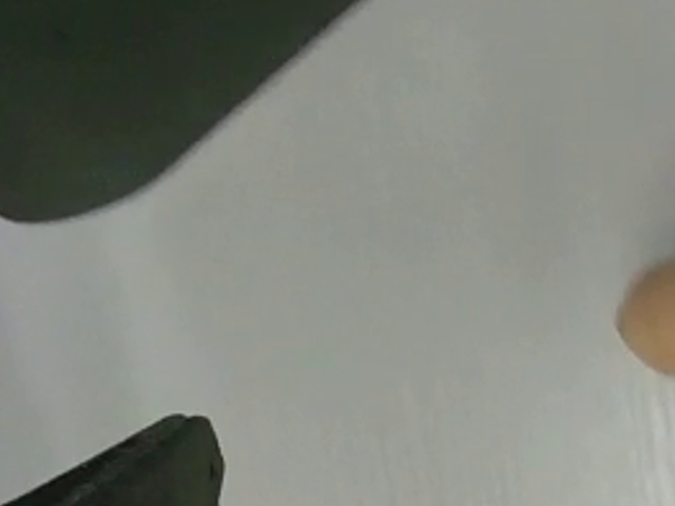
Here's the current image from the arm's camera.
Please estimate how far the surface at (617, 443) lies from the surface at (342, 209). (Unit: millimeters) 121 millimetres.
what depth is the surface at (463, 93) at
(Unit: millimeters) 347 millimetres.
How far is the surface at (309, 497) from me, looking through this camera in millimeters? 392 millimetres.
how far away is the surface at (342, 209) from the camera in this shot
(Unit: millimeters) 377 millimetres.
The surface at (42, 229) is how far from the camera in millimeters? 465 millimetres.
